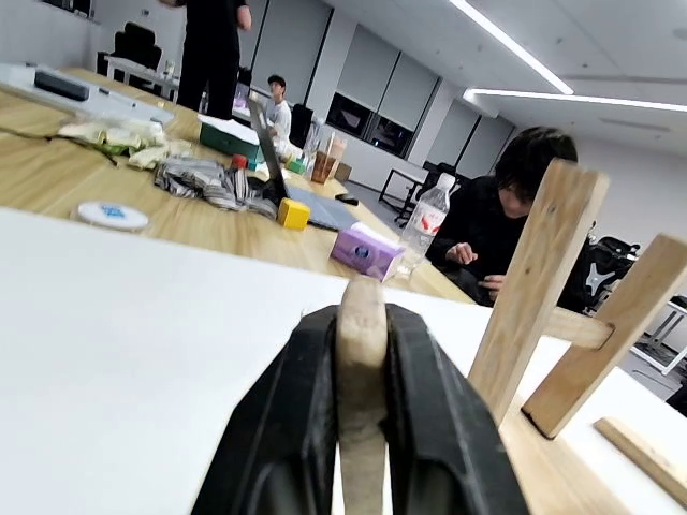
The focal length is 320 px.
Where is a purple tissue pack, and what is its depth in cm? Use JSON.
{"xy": [361, 249], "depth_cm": 59.7}
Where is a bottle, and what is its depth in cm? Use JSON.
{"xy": [430, 211], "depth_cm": 66.0}
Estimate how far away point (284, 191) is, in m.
0.739
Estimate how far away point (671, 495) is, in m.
0.344
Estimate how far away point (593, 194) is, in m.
0.190
